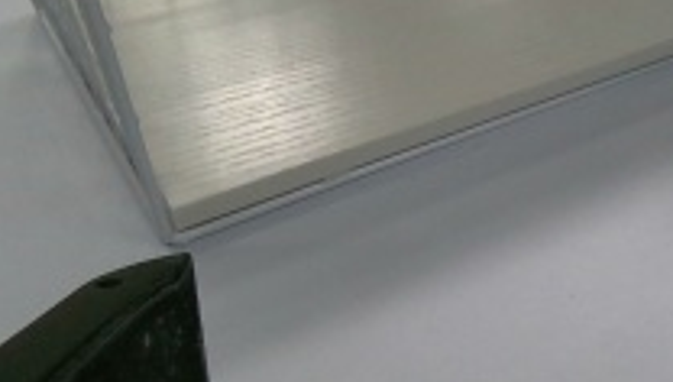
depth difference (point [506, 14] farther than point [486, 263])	9.0 cm
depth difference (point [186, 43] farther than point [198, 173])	6.0 cm
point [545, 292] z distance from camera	20.8 cm
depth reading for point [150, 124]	25.9 cm
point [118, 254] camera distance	22.9 cm
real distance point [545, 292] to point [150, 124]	14.5 cm
